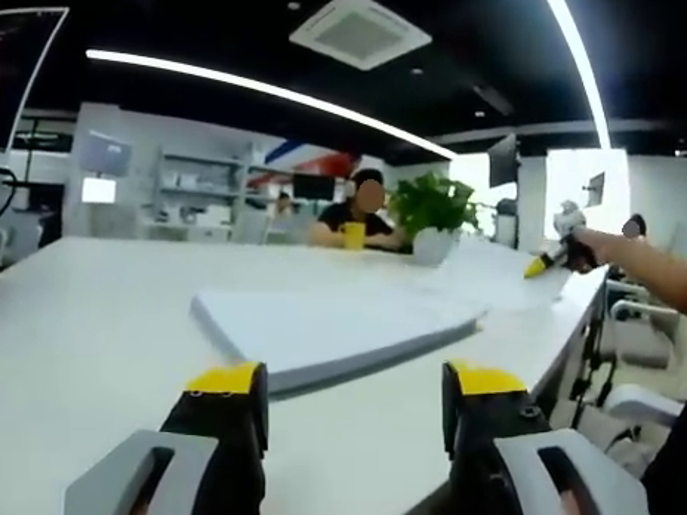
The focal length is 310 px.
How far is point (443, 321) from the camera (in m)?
0.325
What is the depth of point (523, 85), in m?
3.339
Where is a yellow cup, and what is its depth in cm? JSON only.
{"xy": [354, 231], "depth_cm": 141.2}
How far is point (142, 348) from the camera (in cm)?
21.3
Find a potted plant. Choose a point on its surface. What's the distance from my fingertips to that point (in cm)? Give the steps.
Where the fingertips would meet: pixel (344, 355), depth ≈ 12.4 cm
Potted plant: pixel (433, 206), depth ≈ 96.7 cm
Forward = object depth - fingertip depth = 96.7 - 12.4 = 84.3 cm
Right of the fingertips ≈ 26.3 cm
Down from the fingertips ≈ -14.1 cm
Distance = √(forward² + right² + down²) = √(84.3² + 26.3² + (-14.1)²) = 89.4 cm
